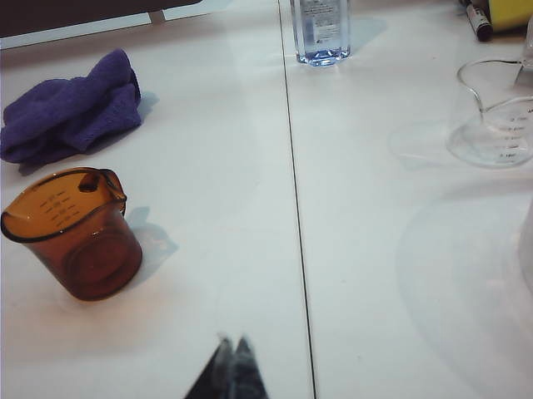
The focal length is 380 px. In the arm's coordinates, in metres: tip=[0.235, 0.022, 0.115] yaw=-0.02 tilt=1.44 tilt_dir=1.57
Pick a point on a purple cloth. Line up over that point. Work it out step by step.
Purple cloth: at (54, 122)
Spot straight below the gripper: below the picture
Error right in the picture ≈ -0.198 m
Error up in the picture ≈ 0.249 m
Picture right, in the arm's axes = (cos(yaw), sin(yaw)) = (cos(-0.02), sin(-0.02)) = (1.000, -0.020)
Picture up, in the arm's axes = (-sin(yaw), cos(yaw)) = (0.020, 1.000)
Move = error right * picture right + error up * picture up = -0.198 * (1.000, -0.020) + 0.249 * (0.020, 1.000) = (-0.193, 0.253) m
New position = tip + move = (0.235, 0.022) + (-0.193, 0.253) = (0.042, 0.275) m
Distance to move = sqrt((-0.193)^2 + 0.253^2) = 0.318 m
Lined up to begin with (within 0.02 m)? 0.318 >= 0.02, so no
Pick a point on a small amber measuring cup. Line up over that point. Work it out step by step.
Small amber measuring cup: at (67, 216)
Spot straight below the gripper: below the picture
Error right in the picture ≈ -0.131 m
Error up in the picture ≈ 0.124 m
Picture right, in the arm's axes = (cos(yaw), sin(yaw)) = (cos(-0.02), sin(-0.02)) = (1.000, -0.020)
Picture up, in the arm's axes = (-sin(yaw), cos(yaw)) = (0.020, 1.000)
Move = error right * picture right + error up * picture up = -0.131 * (1.000, -0.020) + 0.124 * (0.020, 1.000) = (-0.129, 0.127) m
New position = tip + move = (0.235, 0.022) + (-0.129, 0.127) = (0.106, 0.149) m
Distance to move = sqrt((-0.129)^2 + 0.127^2) = 0.181 m
Lined up to begin with (within 0.02 m)? 0.181 >= 0.02, so no
